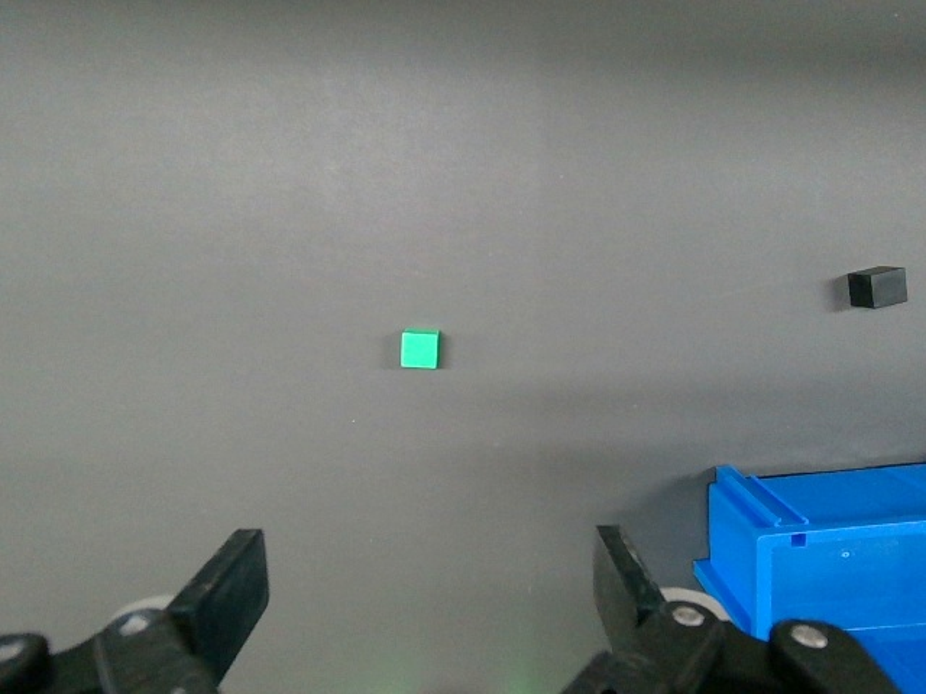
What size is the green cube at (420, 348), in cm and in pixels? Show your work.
True span ≈ 4.0 cm
Endpoints: (420, 328), (420, 367)
Apparent span = 367 - 328 = 39 px
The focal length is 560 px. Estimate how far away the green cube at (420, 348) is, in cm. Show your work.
Distance = focal length × true span / apparent span = 560 × 4.0 / 39 = 57.4 cm
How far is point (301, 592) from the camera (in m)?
0.654
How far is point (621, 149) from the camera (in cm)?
56.5
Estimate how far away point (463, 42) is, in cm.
54.7
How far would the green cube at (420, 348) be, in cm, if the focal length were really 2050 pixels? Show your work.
Distance = focal length × true span / apparent span = 2050 × 4.0 / 39 = 210.3 cm
